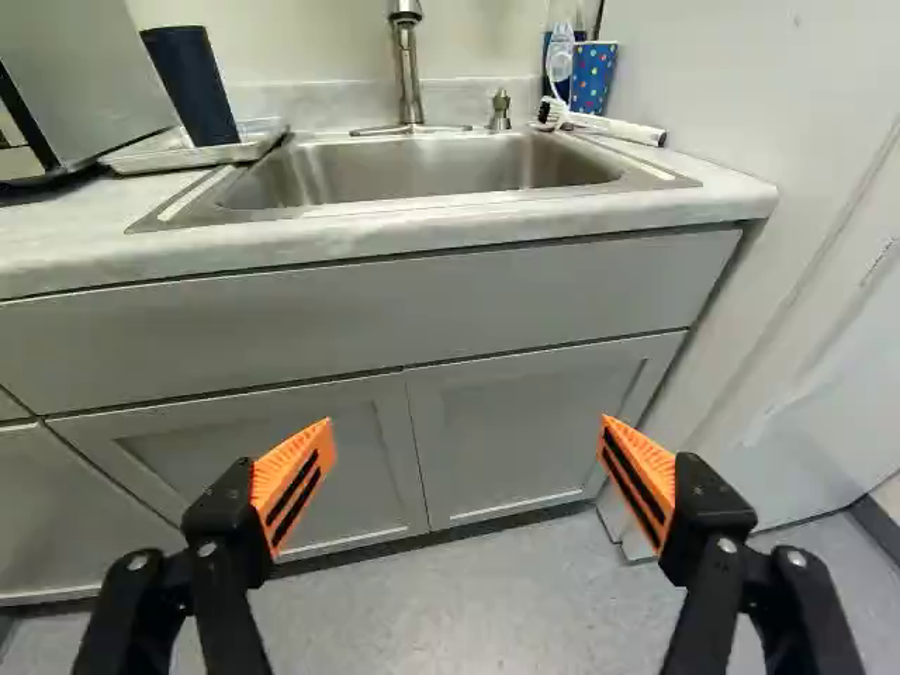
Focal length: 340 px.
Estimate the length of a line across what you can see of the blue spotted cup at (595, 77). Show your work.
Actual size ≈ 8.1 cm
Edge pixels: (573, 75), (611, 79)
Apparent size = sqrt((611 - 573)^2 + (79 - 75)^2) = 38 px
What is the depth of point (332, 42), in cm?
68.6
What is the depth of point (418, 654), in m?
0.72
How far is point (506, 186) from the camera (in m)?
0.77
